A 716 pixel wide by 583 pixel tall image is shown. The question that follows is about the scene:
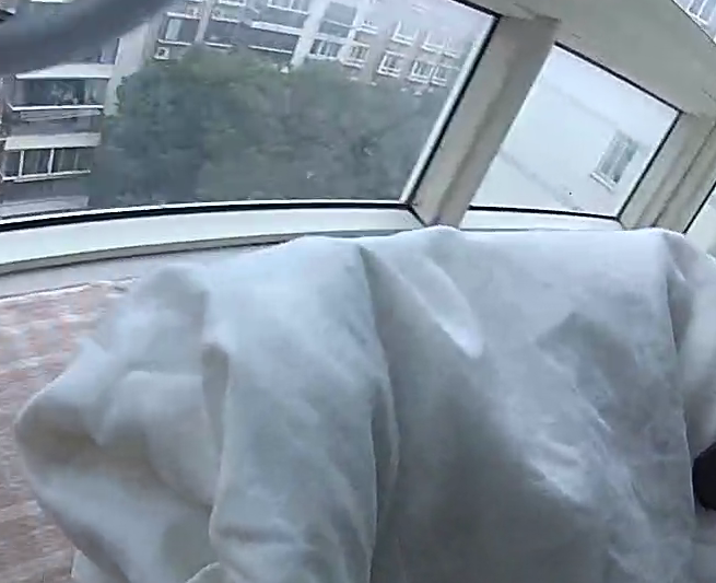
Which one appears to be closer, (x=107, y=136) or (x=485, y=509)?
(x=485, y=509)

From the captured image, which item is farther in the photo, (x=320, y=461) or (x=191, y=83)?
(x=191, y=83)

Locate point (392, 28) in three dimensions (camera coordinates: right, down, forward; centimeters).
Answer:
(4.1, -28.2, 68.1)

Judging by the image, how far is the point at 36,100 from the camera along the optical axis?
48.8 centimetres

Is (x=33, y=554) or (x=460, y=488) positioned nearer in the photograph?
(x=460, y=488)

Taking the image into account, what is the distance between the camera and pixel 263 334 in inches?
4.08

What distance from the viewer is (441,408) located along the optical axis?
126 mm

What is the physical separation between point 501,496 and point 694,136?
1368mm

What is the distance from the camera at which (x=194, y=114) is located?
60.0 centimetres

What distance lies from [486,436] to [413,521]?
0.073 ft

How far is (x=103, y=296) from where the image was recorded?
0.526 meters

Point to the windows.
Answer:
(46,68)

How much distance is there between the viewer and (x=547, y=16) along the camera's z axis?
28.33 inches

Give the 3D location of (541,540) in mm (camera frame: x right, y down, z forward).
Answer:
(40, 51, 132)

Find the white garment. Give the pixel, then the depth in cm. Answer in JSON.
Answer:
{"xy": [450, 451], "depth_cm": 12.6}

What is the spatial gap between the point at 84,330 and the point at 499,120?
0.554 meters

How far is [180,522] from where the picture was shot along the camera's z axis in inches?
4.00

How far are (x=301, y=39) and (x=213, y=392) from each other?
0.584 metres

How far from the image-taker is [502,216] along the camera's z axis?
1027 mm
